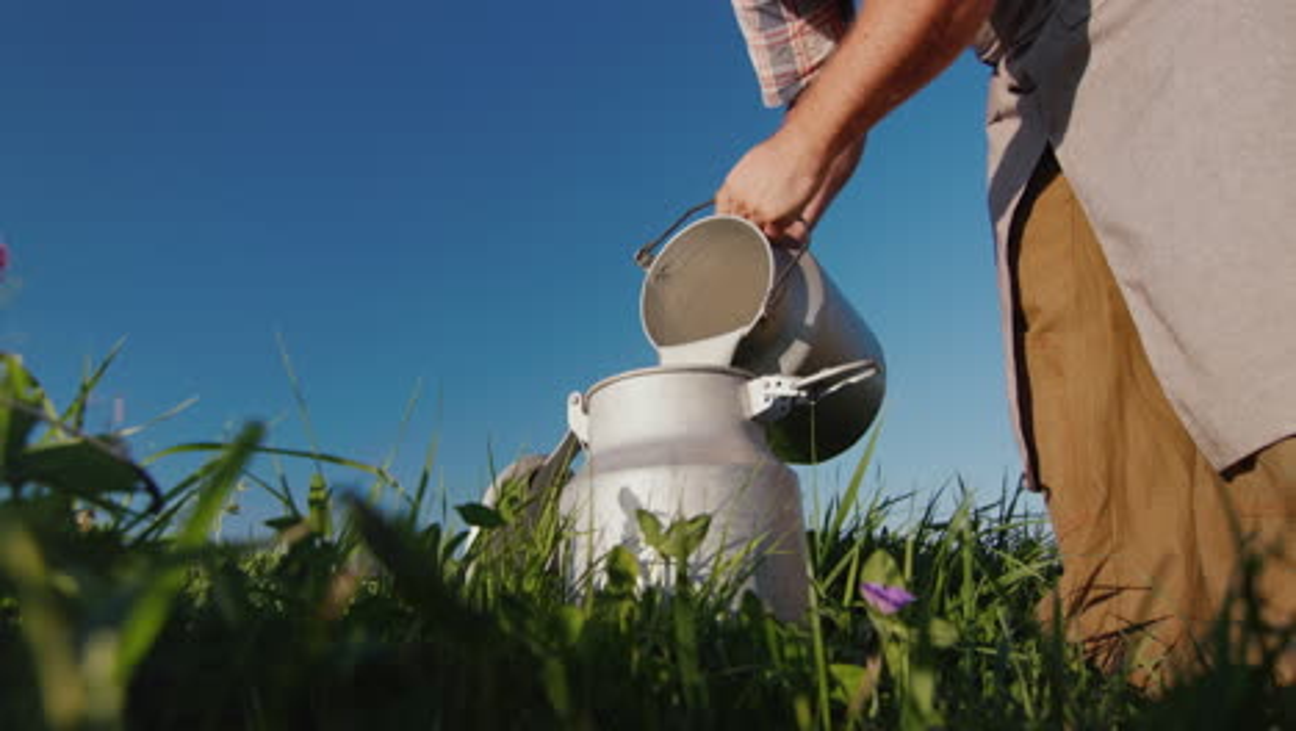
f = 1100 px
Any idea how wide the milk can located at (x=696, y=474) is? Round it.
1ft
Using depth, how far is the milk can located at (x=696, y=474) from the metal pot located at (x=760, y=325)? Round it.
1ft
